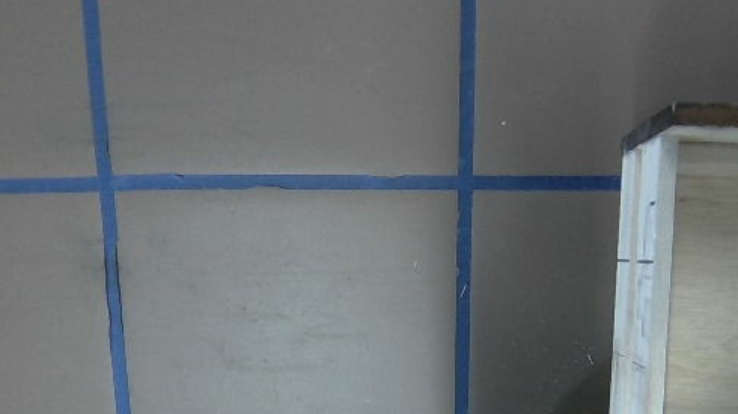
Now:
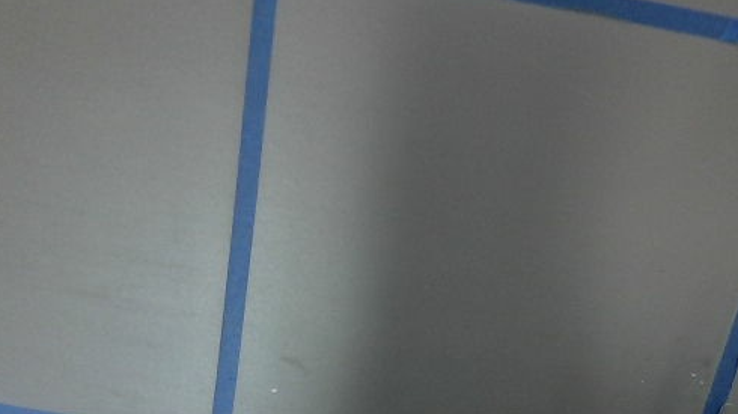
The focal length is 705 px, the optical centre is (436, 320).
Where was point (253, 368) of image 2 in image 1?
[486, 106]
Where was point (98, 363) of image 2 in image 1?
[369, 125]
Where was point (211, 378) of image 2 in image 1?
[455, 121]
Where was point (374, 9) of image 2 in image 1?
out of view
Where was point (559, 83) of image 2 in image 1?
out of view
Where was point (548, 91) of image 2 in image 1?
out of view
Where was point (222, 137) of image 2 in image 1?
out of view
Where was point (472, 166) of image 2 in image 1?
out of view
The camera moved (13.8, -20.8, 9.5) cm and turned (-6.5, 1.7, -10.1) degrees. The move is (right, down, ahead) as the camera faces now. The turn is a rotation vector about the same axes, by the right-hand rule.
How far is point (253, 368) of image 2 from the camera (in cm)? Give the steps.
In image 1: (486, 106)
Lens distortion: small
With the camera's turn undone = (486, 106) rotated by (6.5, -1.7, 10.1) degrees = (512, 27)
Parallax in y = 27 - 368 = -341 px
Pixels from centre = 27 - 320 = -293 px
Depth = (focal length * move down - pixels from centre * move ahead) / parallax = (705 * (-20.8) - (-293) * 9.5) / (-341) = (-14664 - (-2783.5)) / (-341) = -11880.5 / (-341) = 34.8 cm
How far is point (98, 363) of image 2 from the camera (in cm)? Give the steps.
In image 1: (369, 125)
Lens distortion: small
With the camera's turn undone = (369, 125) rotated by (6.5, -1.7, 10.1) degrees = (389, 24)
Parallax in y = 24 - 363 = -339 px
Pixels from centre = 24 - 320 = -296 px
Depth = (focal length * move down - pixels from centre * move ahead) / parallax = (705 * (-20.8) - (-296) * 9.5) / (-339) = (-14664 - (-2812)) / (-339) = -11852 / (-339) = 35.0 cm
